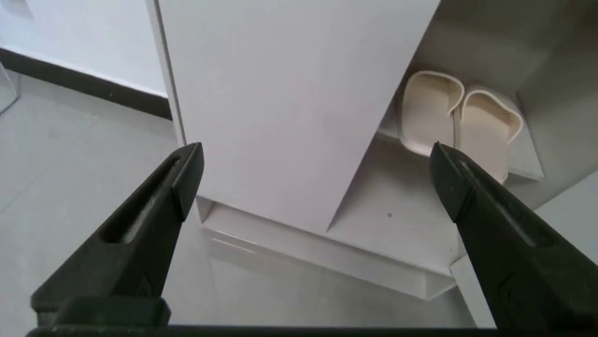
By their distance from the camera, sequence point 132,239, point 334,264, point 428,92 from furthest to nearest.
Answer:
point 334,264, point 428,92, point 132,239

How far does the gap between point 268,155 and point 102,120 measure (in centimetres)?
64.7

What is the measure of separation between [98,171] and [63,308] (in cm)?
81.4

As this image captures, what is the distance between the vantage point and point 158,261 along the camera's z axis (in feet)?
0.28

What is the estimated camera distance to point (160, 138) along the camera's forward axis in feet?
2.73

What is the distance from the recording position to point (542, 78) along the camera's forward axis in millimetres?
487

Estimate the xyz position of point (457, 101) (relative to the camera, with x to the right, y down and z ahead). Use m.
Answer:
(0.241, -0.098, 0.454)

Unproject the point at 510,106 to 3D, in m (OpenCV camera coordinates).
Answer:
(0.310, -0.088, 0.437)

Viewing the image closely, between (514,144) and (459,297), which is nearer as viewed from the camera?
(514,144)

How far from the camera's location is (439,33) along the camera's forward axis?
0.52 meters

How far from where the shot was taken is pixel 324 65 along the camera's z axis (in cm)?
30.9

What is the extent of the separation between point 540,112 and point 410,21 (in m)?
0.35

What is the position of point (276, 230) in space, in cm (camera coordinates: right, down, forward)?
(-4.5, 14.1, 68.6)

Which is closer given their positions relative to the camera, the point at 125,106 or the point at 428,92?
the point at 428,92

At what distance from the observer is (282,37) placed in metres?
0.30

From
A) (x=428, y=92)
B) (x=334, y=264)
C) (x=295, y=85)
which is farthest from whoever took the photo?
(x=334, y=264)

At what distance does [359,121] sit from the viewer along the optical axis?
0.35 m

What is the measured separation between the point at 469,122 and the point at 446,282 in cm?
32.4

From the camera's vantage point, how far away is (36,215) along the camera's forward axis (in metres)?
0.66

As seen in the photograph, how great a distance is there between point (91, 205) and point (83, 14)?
0.44 m

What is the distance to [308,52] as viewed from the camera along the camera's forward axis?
0.995ft

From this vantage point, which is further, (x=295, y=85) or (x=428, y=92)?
(x=428, y=92)

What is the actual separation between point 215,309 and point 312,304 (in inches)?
7.67
